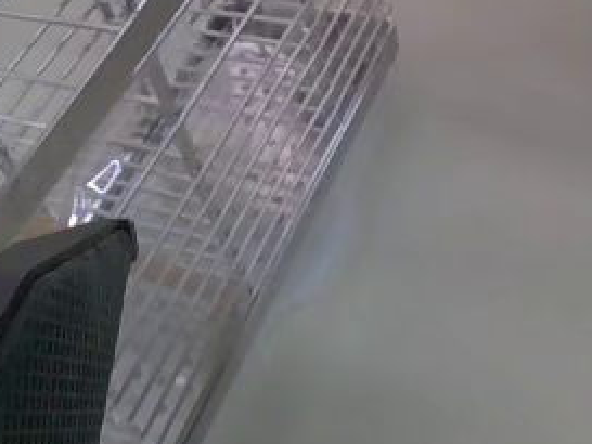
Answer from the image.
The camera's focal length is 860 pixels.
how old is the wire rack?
can't tell from a photo
By what amount is the spot at pixel (282, 338) deeper than the point at (157, 31)? (Unit: centimeters) Roughly is fine.
8 centimetres
I'm trying to figure out if the spot at pixel (55, 319) or the spot at pixel (358, 328) is closer to the camera. Which?
the spot at pixel (55, 319)
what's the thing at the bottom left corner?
It's a dark piece with a ridged, grid-textured face, probably one of the gripper's fingers.
Depth ordering question: the spot at pixel (24, 267) in front of the spot at pixel (454, 76) relative to the camera?
yes
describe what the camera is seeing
A tilted, slightly blurry view of a metal wire rack beside a plain pale grey-green surface, with a dark textured gripper finger poking in at the edge.
Depth check: which is nearer the camera, the spot at pixel (426, 31) or the spot at pixel (387, 250)?
the spot at pixel (387, 250)
